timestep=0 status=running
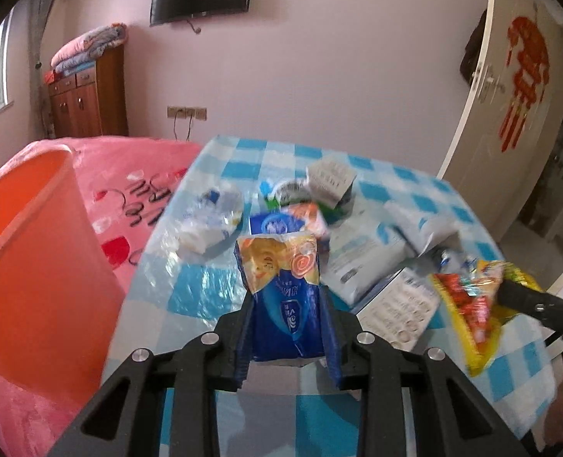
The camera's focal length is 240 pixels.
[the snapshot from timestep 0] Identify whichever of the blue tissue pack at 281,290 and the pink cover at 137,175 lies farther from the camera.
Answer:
the pink cover
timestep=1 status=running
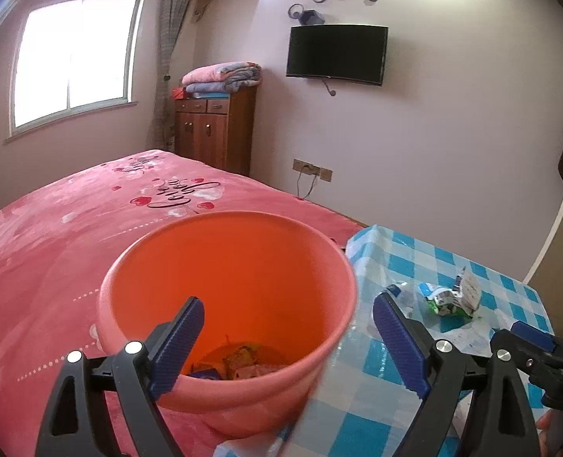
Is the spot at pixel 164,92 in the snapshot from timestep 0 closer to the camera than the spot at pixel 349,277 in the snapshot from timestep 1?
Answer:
nope
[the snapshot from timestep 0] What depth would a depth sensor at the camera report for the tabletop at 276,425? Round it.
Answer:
12cm
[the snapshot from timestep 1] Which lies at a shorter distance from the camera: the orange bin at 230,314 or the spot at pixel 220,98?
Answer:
the orange bin at 230,314
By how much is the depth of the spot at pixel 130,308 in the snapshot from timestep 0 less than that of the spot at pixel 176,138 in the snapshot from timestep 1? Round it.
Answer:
210cm
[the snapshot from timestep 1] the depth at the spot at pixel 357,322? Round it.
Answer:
29cm
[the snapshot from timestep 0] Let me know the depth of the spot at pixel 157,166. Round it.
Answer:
56cm
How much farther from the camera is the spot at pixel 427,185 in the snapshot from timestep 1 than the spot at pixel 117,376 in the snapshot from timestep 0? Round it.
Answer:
124cm
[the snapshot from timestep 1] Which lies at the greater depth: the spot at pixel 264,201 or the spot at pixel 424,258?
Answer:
the spot at pixel 264,201
